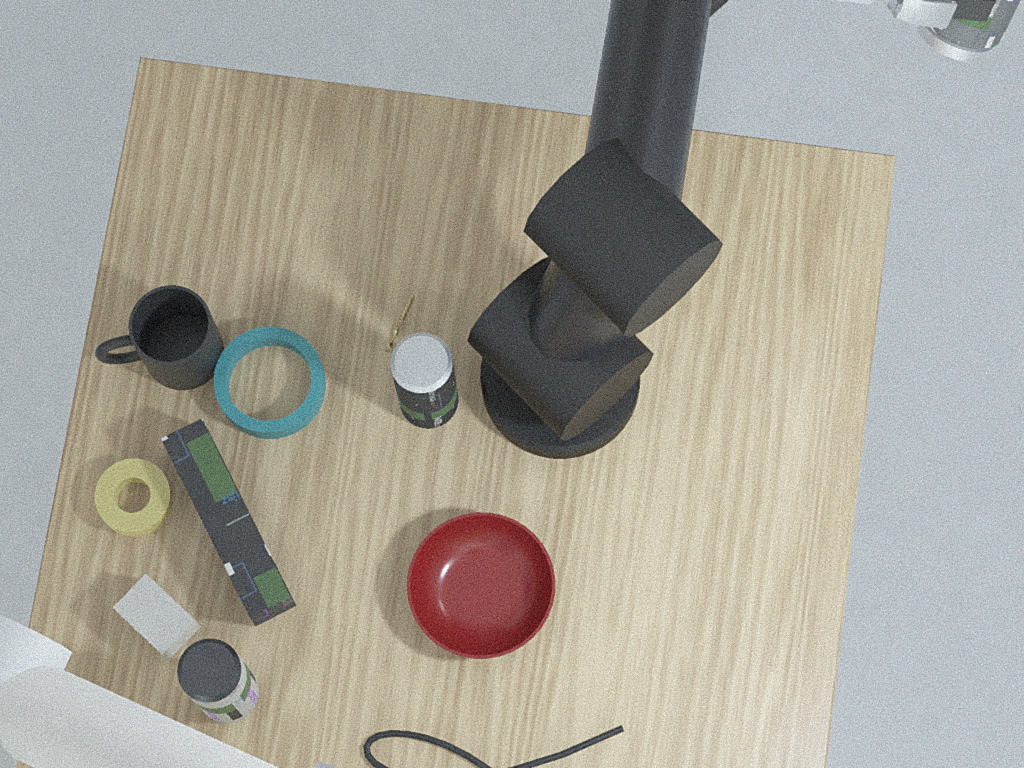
Let me know how far beyond the point at (53, 747) the mug near (170, 338) sits along the viewing direction. In metres, please.
0.44 m
i need the depth for the point at (190, 435)
In metres, please.
2.27 m
Compute the depth of the block near (157, 617) in camera coordinates. In metres, please.
2.24 m
camera to the bowl near (481, 585) distance pls
In metres, please.
2.28 m
How much is the distance from the bowl near (481, 585) to the point at (446, 585) in metres?
0.03 m
What's the distance from my viewpoint to the point at (446, 585) in metres?
2.28 m
